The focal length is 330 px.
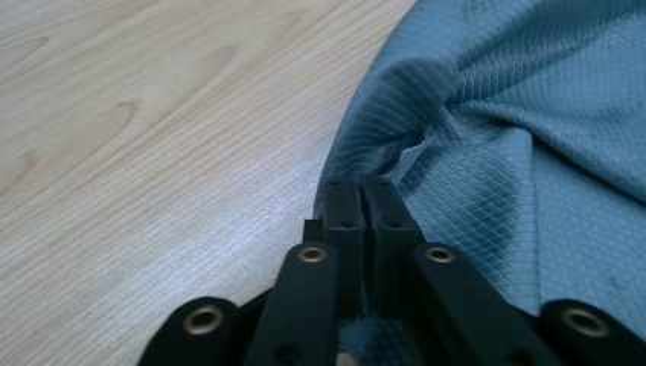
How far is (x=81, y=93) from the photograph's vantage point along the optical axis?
141mm

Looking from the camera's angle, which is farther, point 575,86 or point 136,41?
point 136,41

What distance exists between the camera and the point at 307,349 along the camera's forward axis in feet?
0.157

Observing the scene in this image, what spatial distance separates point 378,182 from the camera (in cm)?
9.3

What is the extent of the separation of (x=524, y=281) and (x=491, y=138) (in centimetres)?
4.5

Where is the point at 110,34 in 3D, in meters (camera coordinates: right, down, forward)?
(-0.101, -0.071, 0.156)

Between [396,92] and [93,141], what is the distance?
119 mm

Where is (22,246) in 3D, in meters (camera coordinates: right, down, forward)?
(-0.104, 0.022, 0.114)

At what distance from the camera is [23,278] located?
0.360ft

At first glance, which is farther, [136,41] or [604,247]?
[136,41]

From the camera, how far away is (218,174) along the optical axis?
12.3 centimetres

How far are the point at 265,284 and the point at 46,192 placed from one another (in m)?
0.091

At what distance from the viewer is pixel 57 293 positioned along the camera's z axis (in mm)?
107

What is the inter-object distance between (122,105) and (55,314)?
0.268 ft

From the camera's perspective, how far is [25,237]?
0.115m

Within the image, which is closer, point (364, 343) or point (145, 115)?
point (364, 343)

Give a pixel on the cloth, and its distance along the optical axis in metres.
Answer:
[494,153], 0.096 metres

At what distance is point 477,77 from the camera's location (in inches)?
4.24
